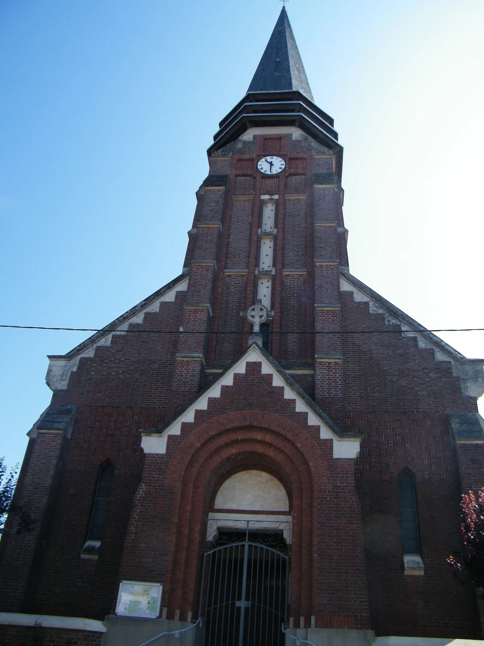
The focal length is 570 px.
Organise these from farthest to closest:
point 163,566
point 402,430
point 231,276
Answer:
point 231,276 > point 402,430 > point 163,566

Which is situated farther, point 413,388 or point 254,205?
point 254,205

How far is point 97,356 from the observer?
17292mm

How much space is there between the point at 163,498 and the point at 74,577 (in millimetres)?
3209

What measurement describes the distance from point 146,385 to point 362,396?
6.14 metres

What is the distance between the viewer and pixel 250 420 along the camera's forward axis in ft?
45.7

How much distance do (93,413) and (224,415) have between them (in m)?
4.36

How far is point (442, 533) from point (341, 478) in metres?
3.08

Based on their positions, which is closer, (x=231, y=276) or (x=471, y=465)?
(x=471, y=465)

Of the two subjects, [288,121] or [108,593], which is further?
[288,121]

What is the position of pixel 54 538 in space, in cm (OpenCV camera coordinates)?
(-473, 545, 1454)

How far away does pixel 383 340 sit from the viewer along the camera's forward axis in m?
16.7

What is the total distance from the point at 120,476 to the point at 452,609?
28.3 feet

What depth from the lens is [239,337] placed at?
17.3 meters

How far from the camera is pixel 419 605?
13.1 m

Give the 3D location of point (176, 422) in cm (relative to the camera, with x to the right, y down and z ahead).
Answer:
(-161, 245, 1410)

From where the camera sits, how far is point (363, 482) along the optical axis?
14.5 meters

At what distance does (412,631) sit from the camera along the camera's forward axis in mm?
12853

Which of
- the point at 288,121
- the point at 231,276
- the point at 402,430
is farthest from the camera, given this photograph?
the point at 288,121

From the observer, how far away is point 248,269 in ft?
61.6

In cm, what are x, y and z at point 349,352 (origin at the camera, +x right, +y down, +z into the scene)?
(311, 86, 1656)

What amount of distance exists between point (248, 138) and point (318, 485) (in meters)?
14.6

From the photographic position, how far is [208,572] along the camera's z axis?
44.7 ft
